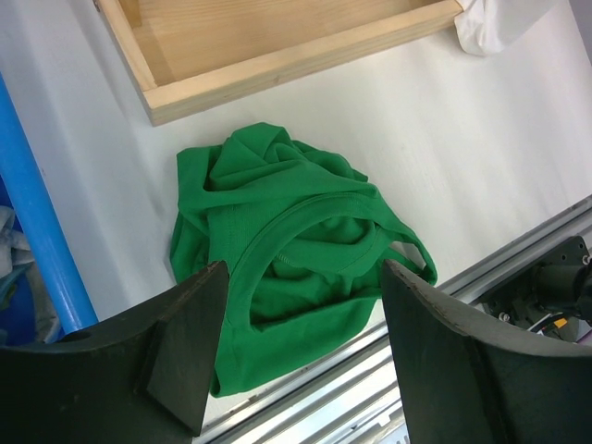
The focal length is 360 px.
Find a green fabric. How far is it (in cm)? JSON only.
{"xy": [272, 205], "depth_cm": 30.8}
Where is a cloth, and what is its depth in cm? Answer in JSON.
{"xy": [490, 23], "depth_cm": 43.4}
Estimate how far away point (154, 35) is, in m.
0.35
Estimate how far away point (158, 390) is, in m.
0.08
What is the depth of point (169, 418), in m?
0.09
